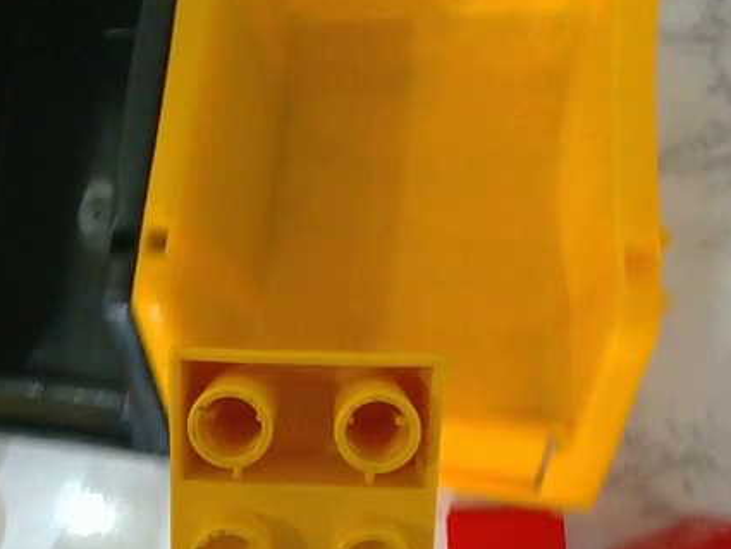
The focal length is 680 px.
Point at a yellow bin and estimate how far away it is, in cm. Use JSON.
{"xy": [406, 160], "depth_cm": 23.8}
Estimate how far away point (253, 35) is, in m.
0.212
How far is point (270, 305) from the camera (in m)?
0.240
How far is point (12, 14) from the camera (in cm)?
26.5
